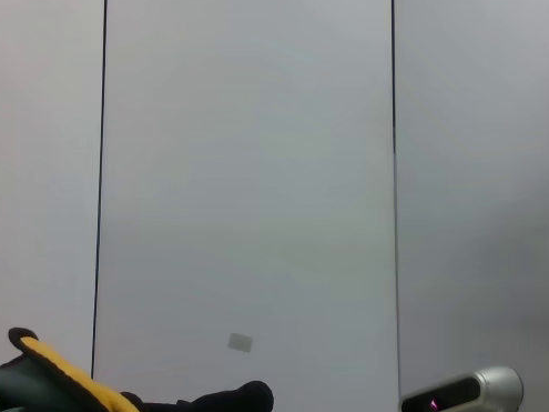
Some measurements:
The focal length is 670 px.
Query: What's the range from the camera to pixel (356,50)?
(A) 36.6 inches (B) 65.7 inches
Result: A
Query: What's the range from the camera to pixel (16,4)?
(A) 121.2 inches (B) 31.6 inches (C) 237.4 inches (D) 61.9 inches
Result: B
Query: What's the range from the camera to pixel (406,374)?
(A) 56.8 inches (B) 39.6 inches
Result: A
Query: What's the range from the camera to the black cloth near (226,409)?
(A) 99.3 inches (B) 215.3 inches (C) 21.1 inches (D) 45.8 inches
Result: C
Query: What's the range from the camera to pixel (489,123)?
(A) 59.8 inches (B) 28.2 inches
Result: A
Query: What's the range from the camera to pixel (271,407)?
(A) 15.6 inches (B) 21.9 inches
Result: B
